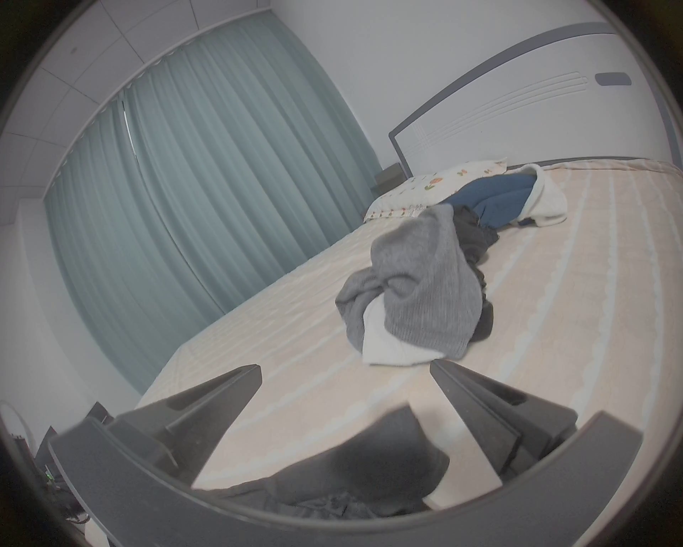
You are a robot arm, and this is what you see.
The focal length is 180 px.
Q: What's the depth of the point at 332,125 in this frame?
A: 1236 millimeters.
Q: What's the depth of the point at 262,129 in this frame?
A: 1084 millimeters.
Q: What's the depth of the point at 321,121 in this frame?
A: 1202 millimeters.
